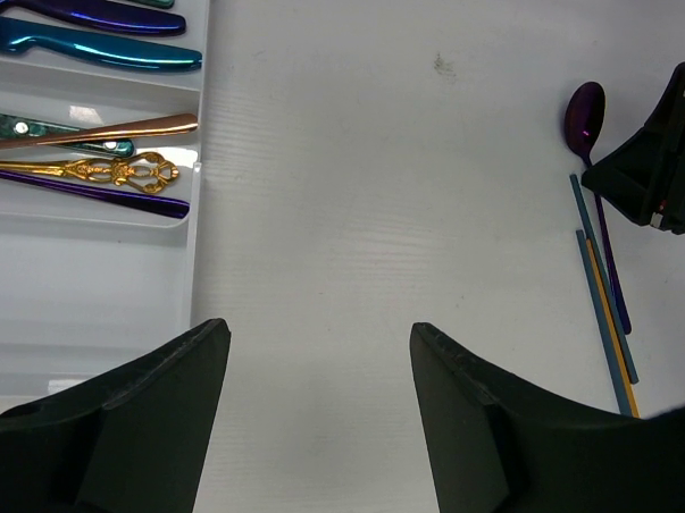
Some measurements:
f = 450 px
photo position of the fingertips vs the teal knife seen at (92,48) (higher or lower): lower
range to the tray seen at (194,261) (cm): 28.3
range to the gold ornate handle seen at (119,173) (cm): 26.6
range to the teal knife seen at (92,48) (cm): 25.7
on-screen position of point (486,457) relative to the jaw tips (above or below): below
